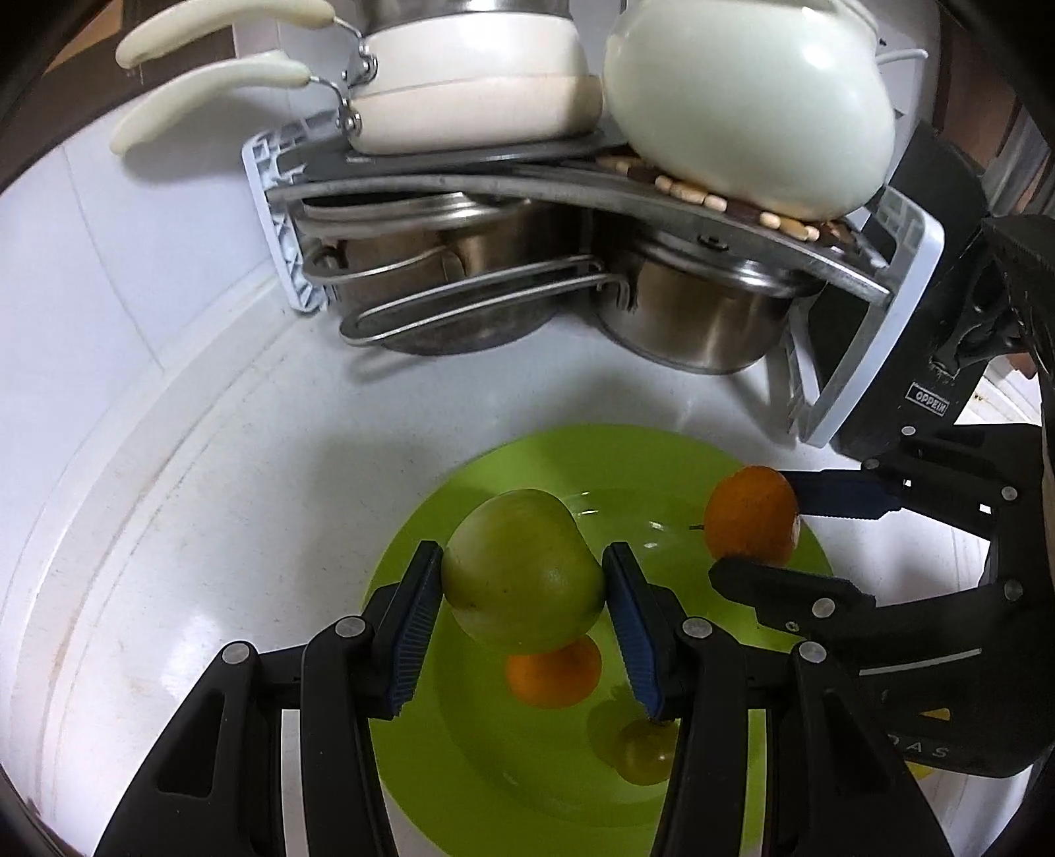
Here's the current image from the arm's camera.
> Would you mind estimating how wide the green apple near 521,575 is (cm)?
Something like 4.1 cm.
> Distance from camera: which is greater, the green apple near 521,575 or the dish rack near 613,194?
the dish rack
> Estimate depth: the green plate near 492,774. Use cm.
About 11.8 cm from the camera.
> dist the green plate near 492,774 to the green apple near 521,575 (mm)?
roughly 97 mm
